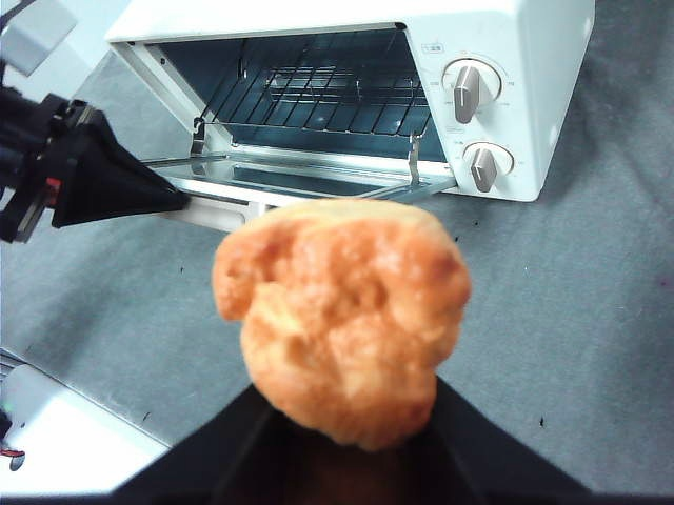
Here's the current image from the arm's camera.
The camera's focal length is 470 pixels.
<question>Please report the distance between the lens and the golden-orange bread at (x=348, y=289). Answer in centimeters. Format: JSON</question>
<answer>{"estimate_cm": 8.1}</answer>
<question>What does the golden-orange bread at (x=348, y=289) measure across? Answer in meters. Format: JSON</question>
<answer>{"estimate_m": 0.047}</answer>
